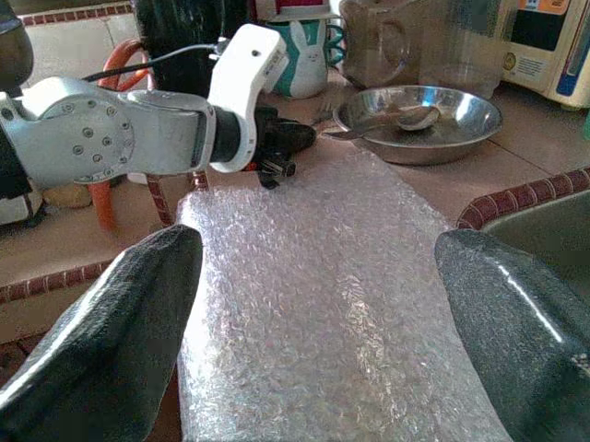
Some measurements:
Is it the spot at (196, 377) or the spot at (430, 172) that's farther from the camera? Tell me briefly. Probably the spot at (430, 172).
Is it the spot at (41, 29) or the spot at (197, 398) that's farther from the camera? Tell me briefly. Probably the spot at (41, 29).
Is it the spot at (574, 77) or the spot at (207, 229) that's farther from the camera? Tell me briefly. Probably the spot at (574, 77).
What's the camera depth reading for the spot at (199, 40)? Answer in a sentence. The spot at (199, 40) sits about 445mm away.
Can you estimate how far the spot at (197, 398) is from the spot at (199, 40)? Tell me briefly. Looks like 407mm.
